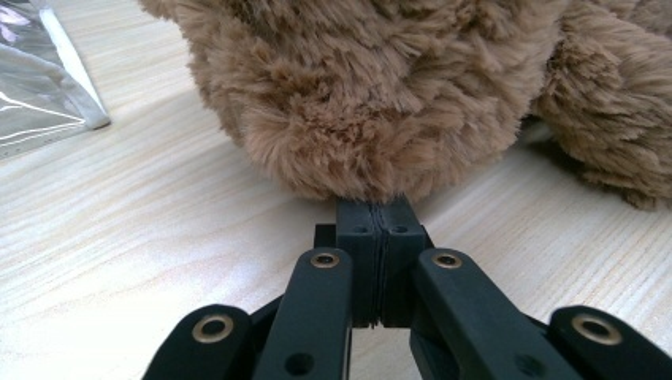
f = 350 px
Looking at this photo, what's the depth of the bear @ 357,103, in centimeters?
10.5 cm
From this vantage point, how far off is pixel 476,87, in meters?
0.089 m
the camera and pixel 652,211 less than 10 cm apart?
no
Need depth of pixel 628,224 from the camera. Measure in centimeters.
14.4 cm
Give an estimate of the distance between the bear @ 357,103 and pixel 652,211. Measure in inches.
5.6 in
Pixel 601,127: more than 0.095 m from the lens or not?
yes
